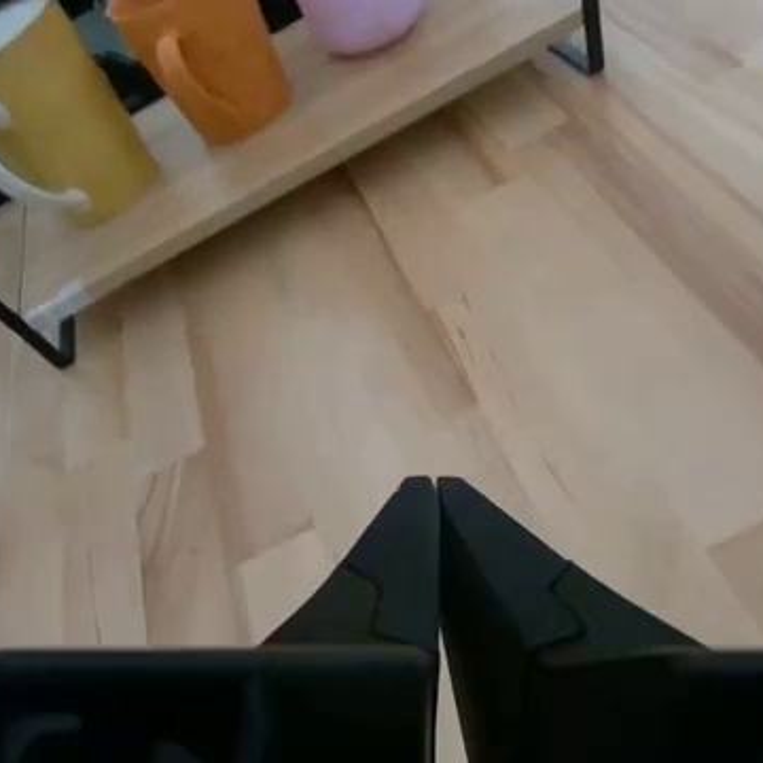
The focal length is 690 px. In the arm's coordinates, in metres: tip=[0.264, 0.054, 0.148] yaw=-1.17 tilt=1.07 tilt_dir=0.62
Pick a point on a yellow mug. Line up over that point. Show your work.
Yellow mug: pixel (43, 96)
Spot straight below the gripper: (589, 729)
Error right in the image ≈ -0.235 m
Error up in the image ≈ 0.327 m
Image right, in the arm's axes = (cos(yaw), sin(yaw)) = (cos(-1.17), sin(-1.17)) = (0.390, -0.921)
Image up, in the arm's axes = (-sin(yaw), cos(yaw)) = (0.921, 0.390)
Move = error right * image right + error up * image up = -0.235 * (0.390, -0.921) + 0.327 * (0.921, 0.390) = (0.210, 0.344) m
Goal = tip + move = (0.264, 0.054) + (0.210, 0.344) = (0.474, 0.398) m
Distance to move = sqrt(0.210^2 + 0.344^2) = 0.403 m
Lined up already (within 0.02 m)? 0.403 >= 0.02, so no
